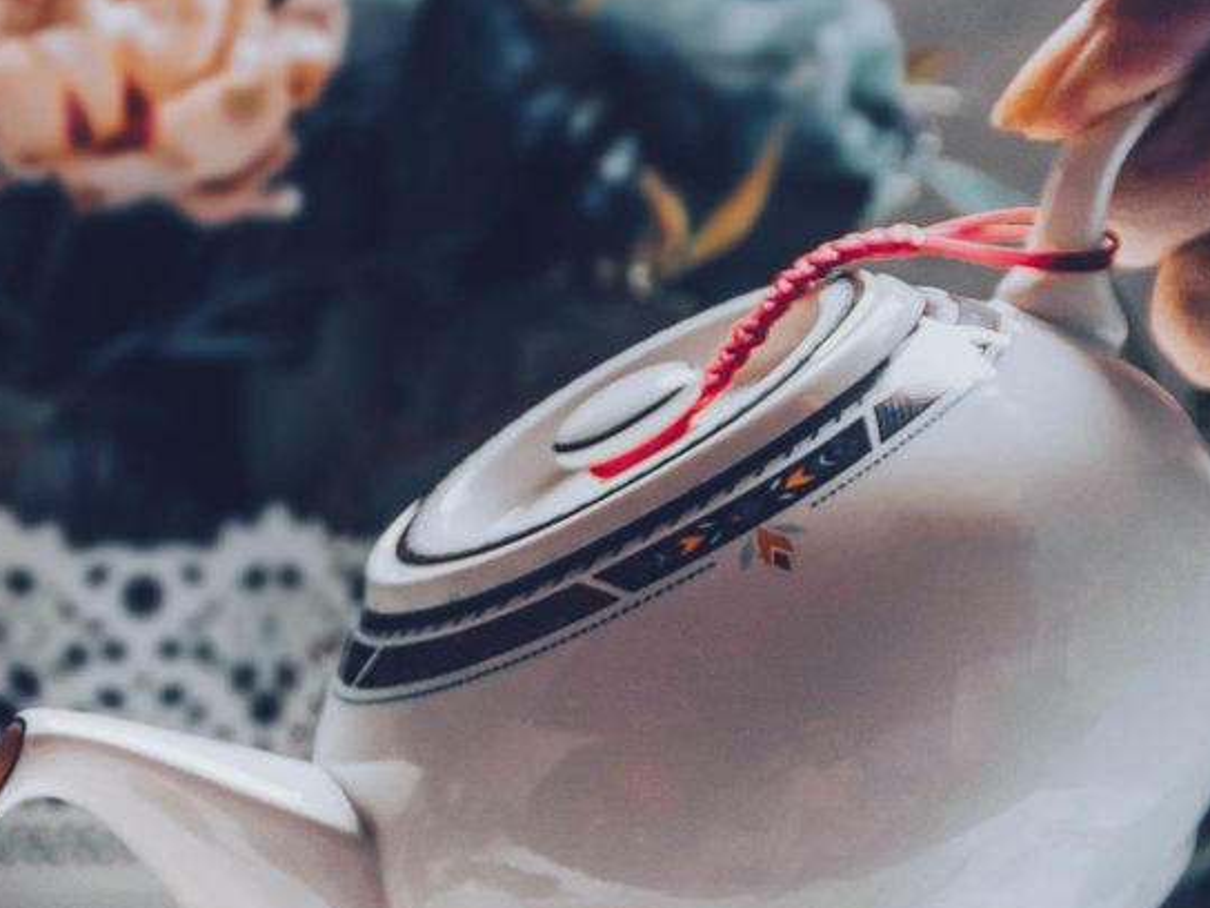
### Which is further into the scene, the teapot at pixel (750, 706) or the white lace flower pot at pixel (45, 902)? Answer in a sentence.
Measured from the camera, the farther of the teapot at pixel (750, 706) and the white lace flower pot at pixel (45, 902) is the white lace flower pot.

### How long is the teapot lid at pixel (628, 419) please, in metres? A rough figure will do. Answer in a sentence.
The object referred to as the teapot lid at pixel (628, 419) is roughly 0.09 m long.

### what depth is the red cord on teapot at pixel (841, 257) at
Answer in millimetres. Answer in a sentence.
The distance between the lens and the red cord on teapot at pixel (841, 257) is 738 mm.

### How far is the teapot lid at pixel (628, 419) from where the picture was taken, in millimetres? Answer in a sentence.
In camera coordinates, the teapot lid at pixel (628, 419) has a depth of 731 mm.

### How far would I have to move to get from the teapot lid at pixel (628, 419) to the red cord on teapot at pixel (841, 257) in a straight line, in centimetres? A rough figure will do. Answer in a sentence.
The teapot lid at pixel (628, 419) and the red cord on teapot at pixel (841, 257) sit about 4 cm from each other.

